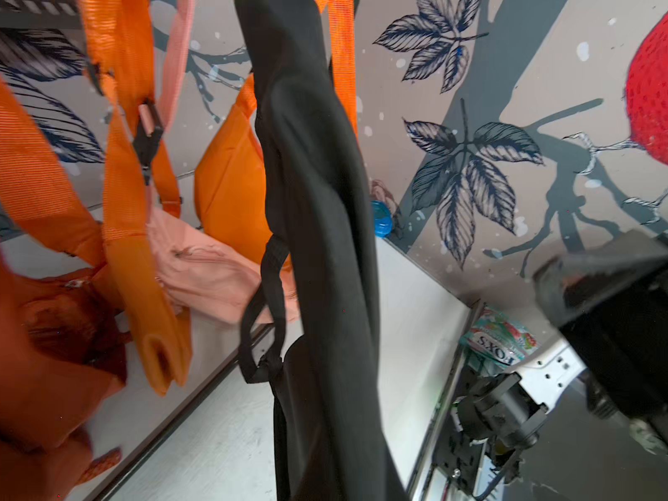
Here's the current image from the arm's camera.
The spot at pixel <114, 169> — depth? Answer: In camera coordinates, the spot at pixel <114, 169> has a depth of 0.193m.
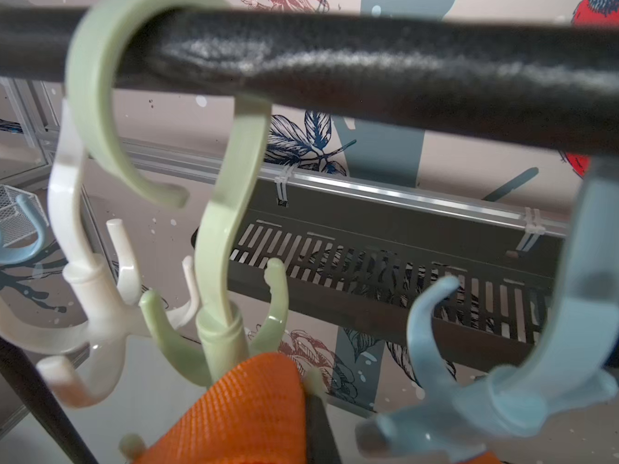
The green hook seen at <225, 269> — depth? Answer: In camera coordinates, the green hook seen at <225, 269> has a depth of 0.092m.
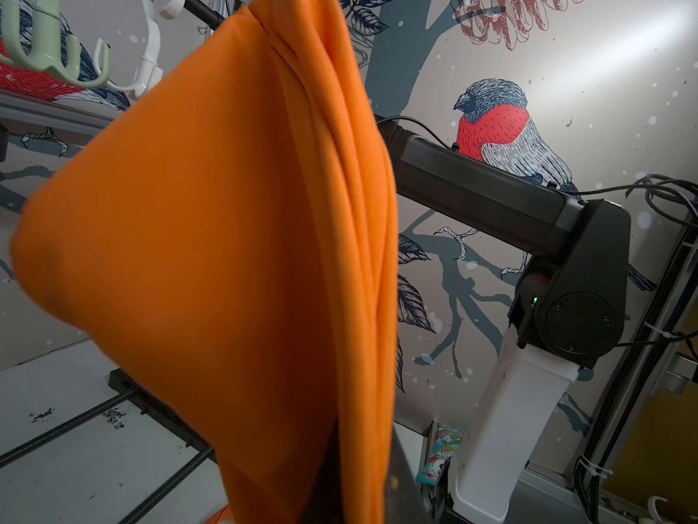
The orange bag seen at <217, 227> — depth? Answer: In camera coordinates, the orange bag seen at <217, 227> has a depth of 0.090m.
